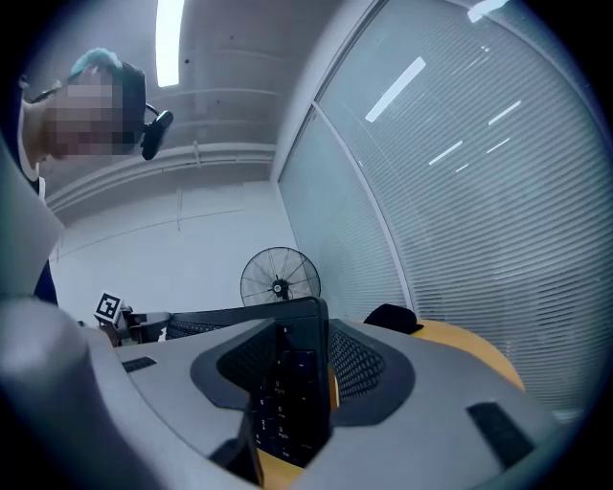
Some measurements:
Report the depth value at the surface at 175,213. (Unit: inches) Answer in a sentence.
The z-distance from the camera to the surface at 175,213 is 55.4 inches.
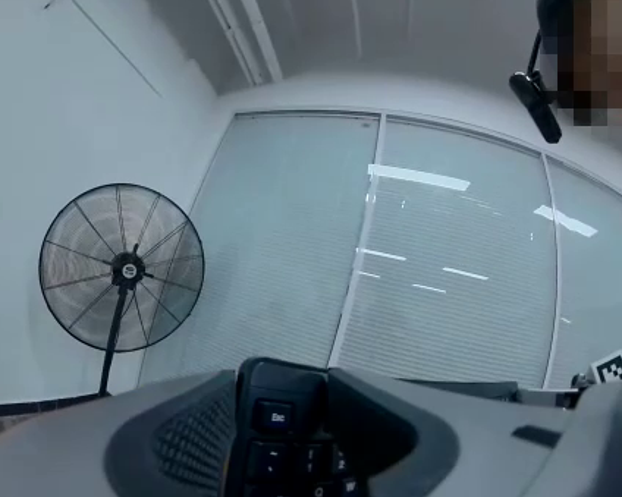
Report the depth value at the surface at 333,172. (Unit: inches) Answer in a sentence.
The z-distance from the camera to the surface at 333,172 is 47.7 inches.
